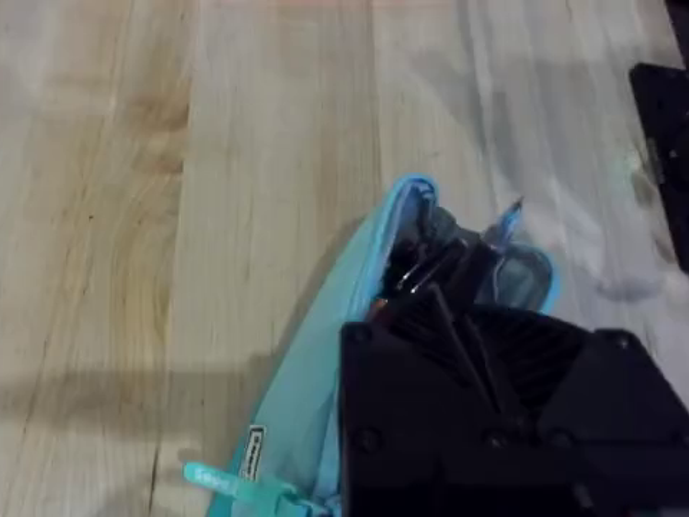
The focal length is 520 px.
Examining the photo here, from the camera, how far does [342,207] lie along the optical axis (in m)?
0.36

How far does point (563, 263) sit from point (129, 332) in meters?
0.30

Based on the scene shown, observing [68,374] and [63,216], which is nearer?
[68,374]

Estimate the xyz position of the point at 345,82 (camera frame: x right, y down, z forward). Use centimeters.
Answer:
(0.0, -13.5, 40.3)

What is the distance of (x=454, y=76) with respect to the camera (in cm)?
43.3

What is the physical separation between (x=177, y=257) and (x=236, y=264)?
0.04 meters

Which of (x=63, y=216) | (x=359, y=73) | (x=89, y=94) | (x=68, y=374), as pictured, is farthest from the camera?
(x=359, y=73)

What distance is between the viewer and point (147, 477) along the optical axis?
10.70 inches

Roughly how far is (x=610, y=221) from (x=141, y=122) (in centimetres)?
35.9

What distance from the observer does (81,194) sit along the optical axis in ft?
1.04

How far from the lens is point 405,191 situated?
0.856 feet

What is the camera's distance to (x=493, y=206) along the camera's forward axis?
395 mm

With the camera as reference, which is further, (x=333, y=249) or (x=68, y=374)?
(x=333, y=249)

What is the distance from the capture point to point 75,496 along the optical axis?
0.26 metres

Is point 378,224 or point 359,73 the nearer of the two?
point 378,224

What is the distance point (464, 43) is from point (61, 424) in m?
0.41

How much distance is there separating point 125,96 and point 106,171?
5.9 cm

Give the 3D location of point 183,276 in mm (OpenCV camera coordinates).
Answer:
(-98, 11, 316)

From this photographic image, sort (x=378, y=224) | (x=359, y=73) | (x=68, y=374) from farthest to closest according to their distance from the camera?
(x=359, y=73), (x=68, y=374), (x=378, y=224)

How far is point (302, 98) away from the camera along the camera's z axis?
15.24 inches

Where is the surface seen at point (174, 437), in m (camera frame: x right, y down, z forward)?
(-0.093, 0.098, 0.282)

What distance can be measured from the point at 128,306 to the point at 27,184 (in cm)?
9.9

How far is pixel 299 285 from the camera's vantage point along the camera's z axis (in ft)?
1.09
